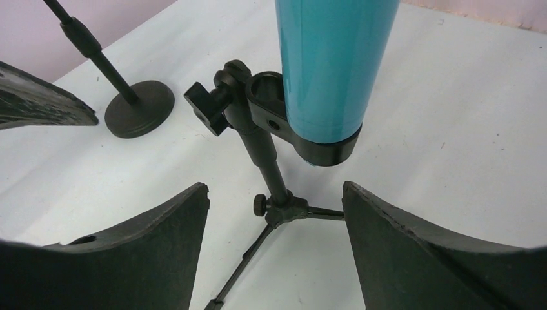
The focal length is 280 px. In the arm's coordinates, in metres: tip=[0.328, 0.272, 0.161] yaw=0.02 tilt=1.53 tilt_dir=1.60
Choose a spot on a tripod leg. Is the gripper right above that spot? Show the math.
Tripod leg: at (322, 213)
Going straight down, the gripper lands at: (305, 265)
Gap right in the image: about 0.021 m
Gap up in the image: about 0.048 m
Image right, in the arm's axes = (cos(yaw), sin(yaw)) = (cos(0.02), sin(0.02)) = (1.000, 0.020)
Image up, in the arm's axes = (-sin(yaw), cos(yaw)) = (-0.020, 1.000)
Move = gap right * image right + gap up * image up = 0.021 * (1.000, 0.020) + 0.048 * (-0.020, 1.000) = (0.020, 0.048) m
Goal = tip + move = (0.328, 0.272) + (0.020, 0.048) = (0.348, 0.320) m
Distance to move = sqrt(0.020^2 + 0.048^2) = 0.052 m
Lined up (within 0.02 m)? 0.052 >= 0.02, so no
